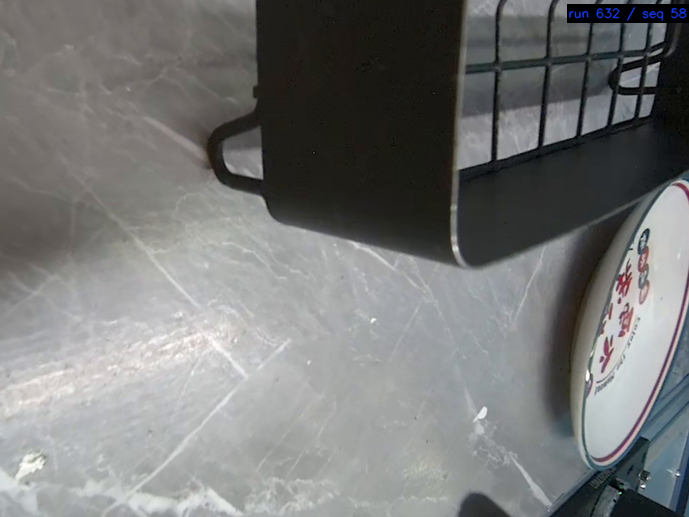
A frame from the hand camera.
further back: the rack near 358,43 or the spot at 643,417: The spot at 643,417.
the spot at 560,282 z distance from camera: 342 mm.
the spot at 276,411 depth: 179 mm.
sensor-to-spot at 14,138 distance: 95 mm.
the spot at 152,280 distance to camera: 129 mm.
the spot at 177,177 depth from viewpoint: 128 mm.
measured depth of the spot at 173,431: 146 mm.
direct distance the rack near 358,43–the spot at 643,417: 520 mm.
